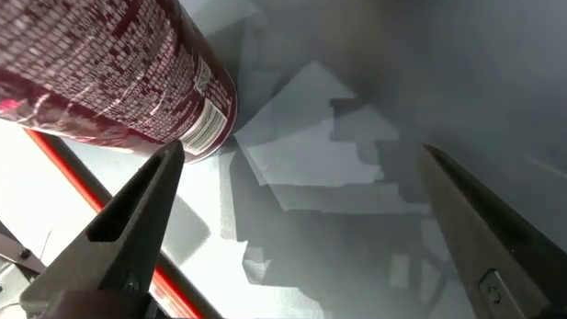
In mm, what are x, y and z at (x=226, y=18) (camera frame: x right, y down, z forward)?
(-39, -95, 204)

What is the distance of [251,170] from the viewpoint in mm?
186

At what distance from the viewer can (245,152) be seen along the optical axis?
18.9 centimetres

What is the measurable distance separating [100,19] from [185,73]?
0.137 feet

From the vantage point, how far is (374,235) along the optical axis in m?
0.175

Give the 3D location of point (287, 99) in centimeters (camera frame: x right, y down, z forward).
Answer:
(0.2, -3.8, 19.3)

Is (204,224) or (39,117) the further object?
(204,224)

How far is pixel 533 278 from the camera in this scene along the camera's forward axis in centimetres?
6.8

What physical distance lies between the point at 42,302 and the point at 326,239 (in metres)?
0.138

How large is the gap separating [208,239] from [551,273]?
15.5 cm

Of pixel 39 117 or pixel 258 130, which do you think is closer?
pixel 39 117

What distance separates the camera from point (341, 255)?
0.573ft

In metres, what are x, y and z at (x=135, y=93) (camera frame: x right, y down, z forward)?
(-0.049, -0.022, 0.100)

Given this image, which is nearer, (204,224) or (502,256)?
(502,256)

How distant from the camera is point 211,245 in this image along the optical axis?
0.590ft

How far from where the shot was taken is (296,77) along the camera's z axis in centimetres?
19.5

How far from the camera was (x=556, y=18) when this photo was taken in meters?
0.194

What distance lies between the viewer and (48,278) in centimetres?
6.6

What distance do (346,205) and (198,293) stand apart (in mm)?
102

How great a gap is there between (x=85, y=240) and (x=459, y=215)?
106 millimetres

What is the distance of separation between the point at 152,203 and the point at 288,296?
113mm
